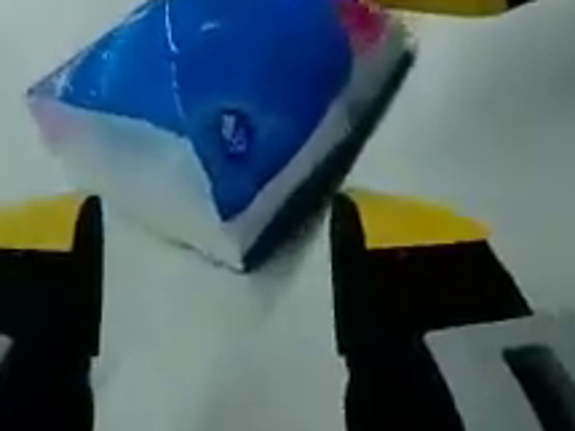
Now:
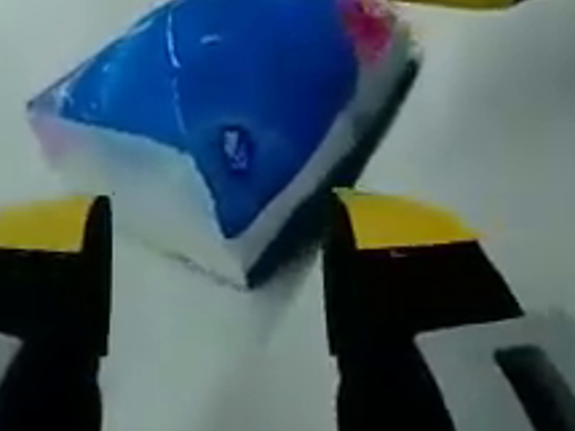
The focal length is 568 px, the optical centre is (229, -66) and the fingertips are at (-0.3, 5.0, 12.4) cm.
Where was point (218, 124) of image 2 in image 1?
[216, 108]
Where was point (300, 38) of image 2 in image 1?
[298, 27]
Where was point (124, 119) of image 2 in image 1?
[124, 103]
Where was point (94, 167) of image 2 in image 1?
[94, 152]
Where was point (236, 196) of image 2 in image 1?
[234, 179]
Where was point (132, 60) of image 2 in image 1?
[130, 47]
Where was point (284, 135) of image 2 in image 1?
[283, 119]
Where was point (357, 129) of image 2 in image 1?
[352, 116]
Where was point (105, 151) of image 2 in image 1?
[105, 136]
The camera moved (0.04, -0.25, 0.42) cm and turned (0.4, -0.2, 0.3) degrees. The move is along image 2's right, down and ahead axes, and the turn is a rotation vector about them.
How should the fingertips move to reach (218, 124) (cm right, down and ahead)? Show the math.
In image 1: (216, 108)
Lens distortion: too large to triangulate
Estimated depth ≈ 16.1 cm
Right of the camera ≈ -0.3 cm
Down from the camera ≈ 5.6 cm
From the fingertips = (right, down, depth) − fingertips = (-0.3, 5.6, 16.1) − (-0.3, 5.0, 12.4) = (0.0, 0.6, 3.7) cm
If I closed now, would that point be between the fingertips? no
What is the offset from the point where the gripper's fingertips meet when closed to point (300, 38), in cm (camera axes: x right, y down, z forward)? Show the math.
In image 1: (298, 27)
Lens distortion: small
Corrected for the turn = (298, 27) rotated by (-0.4, 0.2, -0.3) degrees = (301, 31)
Disparity in y = 31 − 38 = -7 px, too small to triangulate
Estimated depth ≈ 19.7 cm
Right of the camera = (x − centre x) × depth ÷ focal length = (300 − 229) × 19.7 ÷ 568 = 2.5 cm
Down from the camera = (y − centre y) × depth ÷ focal length = (38 − (-66)) × 19.7 ÷ 568 = 3.6 cm
From the fingertips = (right, down, depth) − fingertips = (2.5, 3.6, 19.7) − (-0.3, 5.0, 12.4) = (2.8, -1.4, 7.3) cm
If I closed now, would that point be between the fingertips? no
